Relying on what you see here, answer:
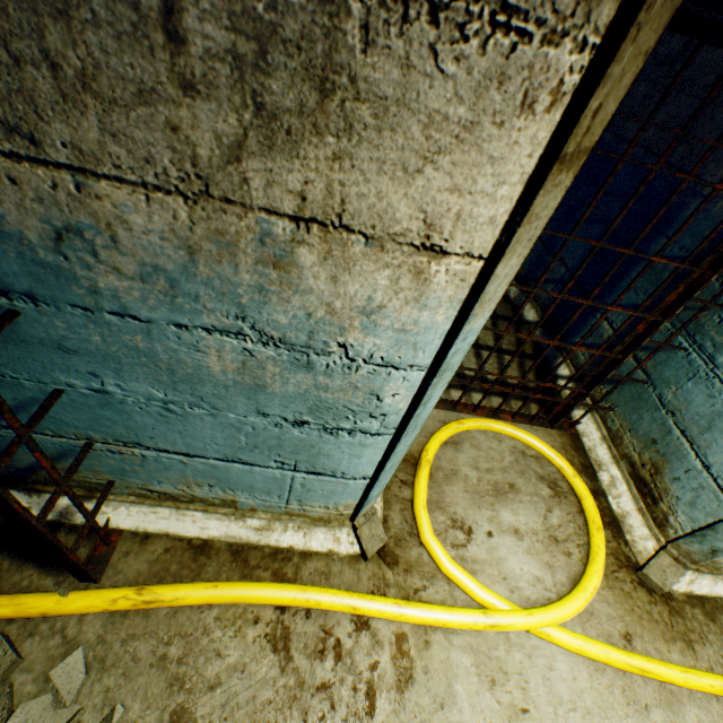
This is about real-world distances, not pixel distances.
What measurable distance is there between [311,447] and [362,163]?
0.93m

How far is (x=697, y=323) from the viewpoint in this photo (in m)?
2.09

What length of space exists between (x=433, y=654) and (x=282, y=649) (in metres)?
0.66

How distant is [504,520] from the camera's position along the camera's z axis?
2117 millimetres

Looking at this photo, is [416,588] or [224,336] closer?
[224,336]

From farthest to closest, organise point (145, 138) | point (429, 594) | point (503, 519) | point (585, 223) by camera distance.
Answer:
point (585, 223), point (503, 519), point (429, 594), point (145, 138)

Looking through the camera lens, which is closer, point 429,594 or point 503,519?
point 429,594

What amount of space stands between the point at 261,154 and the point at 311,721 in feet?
6.15

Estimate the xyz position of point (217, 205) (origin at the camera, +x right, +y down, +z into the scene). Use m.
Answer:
(-0.27, -0.29, 0.67)

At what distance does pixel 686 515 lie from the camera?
1.96 metres

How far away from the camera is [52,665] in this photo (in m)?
1.32

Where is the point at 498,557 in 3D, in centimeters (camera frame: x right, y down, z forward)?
(74, 106, 196)

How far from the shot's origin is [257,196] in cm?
66

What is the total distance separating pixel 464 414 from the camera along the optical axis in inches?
102

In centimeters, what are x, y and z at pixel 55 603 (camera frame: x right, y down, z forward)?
(-117, 93, 138)

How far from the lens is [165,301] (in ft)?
2.73

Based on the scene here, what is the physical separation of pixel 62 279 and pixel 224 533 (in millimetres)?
1323

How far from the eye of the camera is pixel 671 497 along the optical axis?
2053 mm

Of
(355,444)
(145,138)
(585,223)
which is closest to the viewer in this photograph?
(145,138)

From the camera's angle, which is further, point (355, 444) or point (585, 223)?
point (585, 223)

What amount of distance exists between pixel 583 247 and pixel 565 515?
2.22 meters

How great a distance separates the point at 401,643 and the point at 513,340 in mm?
2628

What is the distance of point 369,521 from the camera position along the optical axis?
1782mm
